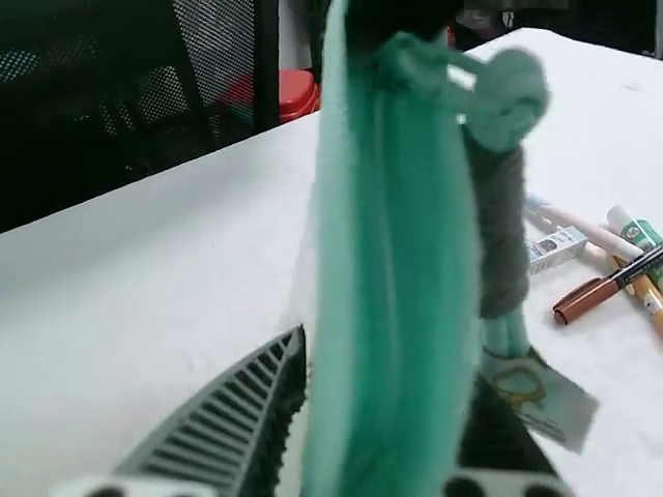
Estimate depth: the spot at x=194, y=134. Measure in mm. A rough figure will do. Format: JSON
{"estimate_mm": 565}

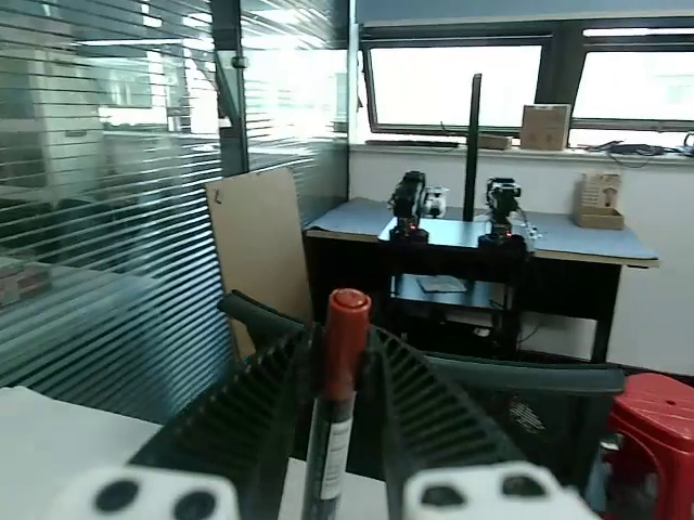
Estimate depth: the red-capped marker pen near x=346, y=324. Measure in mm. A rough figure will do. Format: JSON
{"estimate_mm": 122}

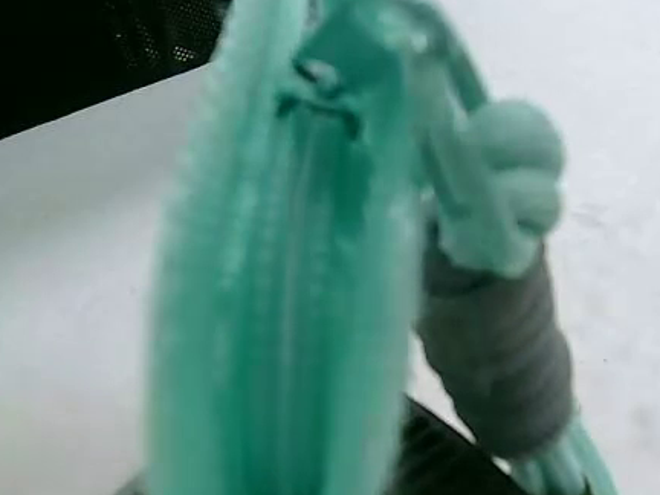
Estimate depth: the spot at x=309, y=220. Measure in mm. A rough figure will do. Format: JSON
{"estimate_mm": 115}

